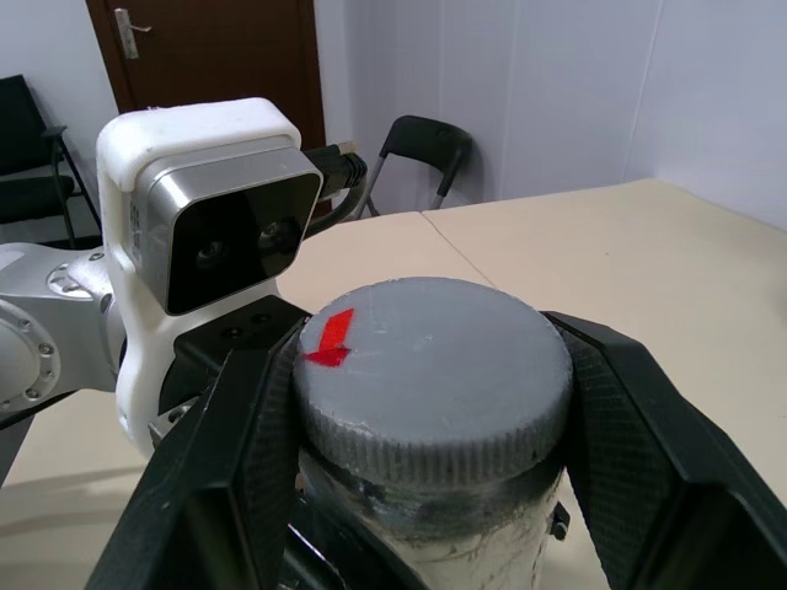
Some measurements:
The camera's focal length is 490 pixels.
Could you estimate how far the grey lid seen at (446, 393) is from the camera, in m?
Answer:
The grey lid seen at (446, 393) sits about 0.075 m away.
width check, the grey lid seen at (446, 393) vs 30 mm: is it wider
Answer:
yep
